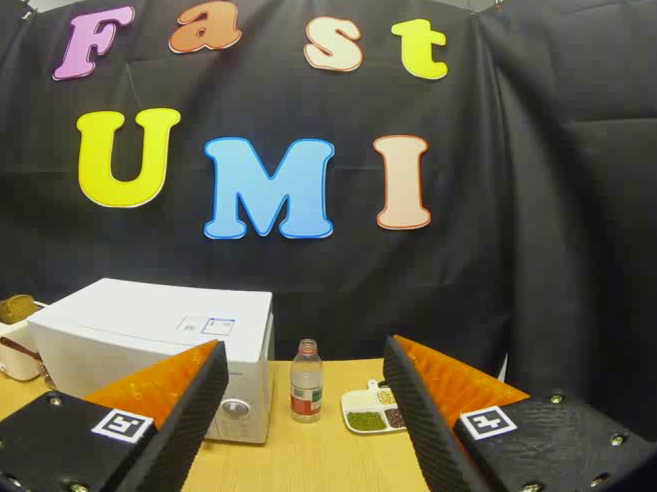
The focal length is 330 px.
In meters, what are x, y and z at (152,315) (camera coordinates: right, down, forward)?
(-0.309, 0.150, 0.503)

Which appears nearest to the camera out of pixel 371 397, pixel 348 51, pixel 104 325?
pixel 104 325

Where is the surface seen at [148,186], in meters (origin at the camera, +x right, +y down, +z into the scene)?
(-0.487, -0.174, 0.761)

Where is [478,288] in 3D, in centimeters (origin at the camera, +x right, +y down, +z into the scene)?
(49.0, 16.8, 96.9)

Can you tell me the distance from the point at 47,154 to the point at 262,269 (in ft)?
2.575

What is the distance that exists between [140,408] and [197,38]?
1047 mm

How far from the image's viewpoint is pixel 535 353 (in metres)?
0.747

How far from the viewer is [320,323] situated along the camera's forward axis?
0.910 m

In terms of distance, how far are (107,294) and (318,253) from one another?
1.817ft

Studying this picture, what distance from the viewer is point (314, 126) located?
836mm

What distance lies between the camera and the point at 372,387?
0.680m

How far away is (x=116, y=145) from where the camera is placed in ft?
2.362

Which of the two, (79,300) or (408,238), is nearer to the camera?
(79,300)

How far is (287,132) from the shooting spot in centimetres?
82.4

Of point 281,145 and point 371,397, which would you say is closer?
point 371,397

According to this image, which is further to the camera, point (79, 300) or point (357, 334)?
point (357, 334)

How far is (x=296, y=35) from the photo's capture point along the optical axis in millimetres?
779

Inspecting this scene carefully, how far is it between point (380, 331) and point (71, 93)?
1287mm

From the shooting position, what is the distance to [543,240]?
2.532ft

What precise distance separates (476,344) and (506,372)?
0.179 meters

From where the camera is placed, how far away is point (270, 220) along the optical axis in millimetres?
847

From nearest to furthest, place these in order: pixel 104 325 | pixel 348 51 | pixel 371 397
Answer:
1. pixel 104 325
2. pixel 371 397
3. pixel 348 51

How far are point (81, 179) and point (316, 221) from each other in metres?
0.706
